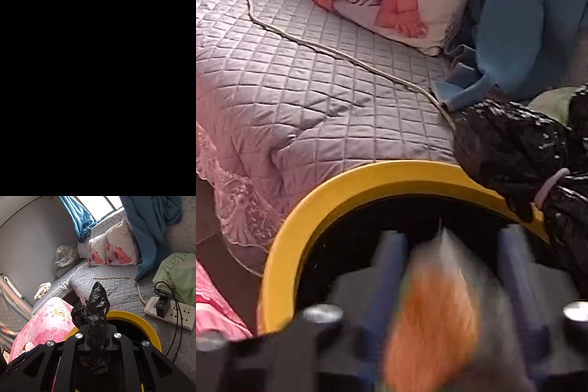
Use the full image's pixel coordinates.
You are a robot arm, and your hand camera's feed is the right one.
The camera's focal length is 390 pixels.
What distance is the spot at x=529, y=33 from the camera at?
66.4 centimetres

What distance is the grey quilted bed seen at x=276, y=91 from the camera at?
53.4 centimetres

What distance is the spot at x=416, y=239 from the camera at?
31.5 centimetres

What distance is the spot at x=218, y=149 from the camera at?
53.9 centimetres

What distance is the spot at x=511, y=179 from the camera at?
19.9 centimetres

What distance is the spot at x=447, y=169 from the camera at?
32.2 centimetres

